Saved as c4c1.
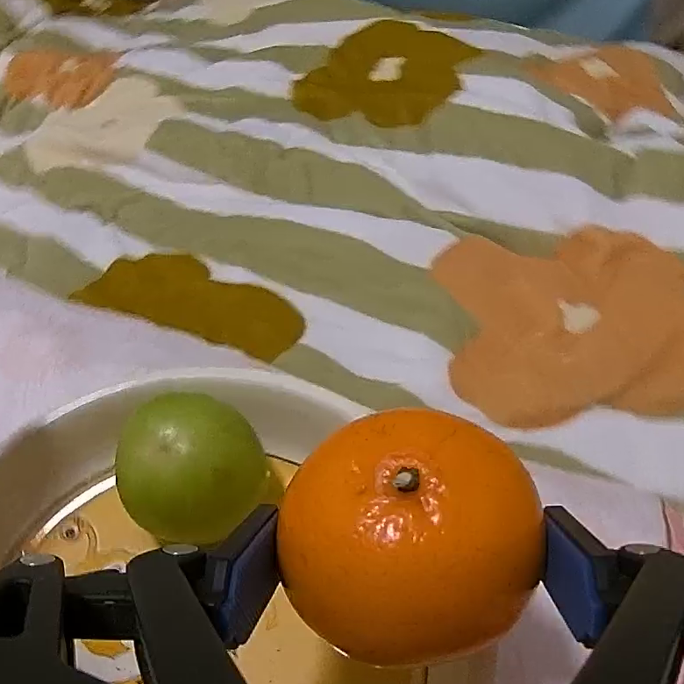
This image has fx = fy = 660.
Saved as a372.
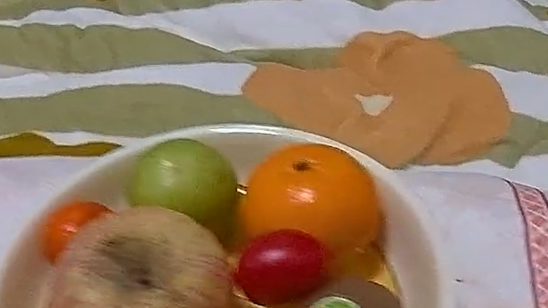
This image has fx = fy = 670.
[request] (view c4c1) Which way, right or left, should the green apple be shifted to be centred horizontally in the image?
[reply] right
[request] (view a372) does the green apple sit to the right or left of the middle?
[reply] left
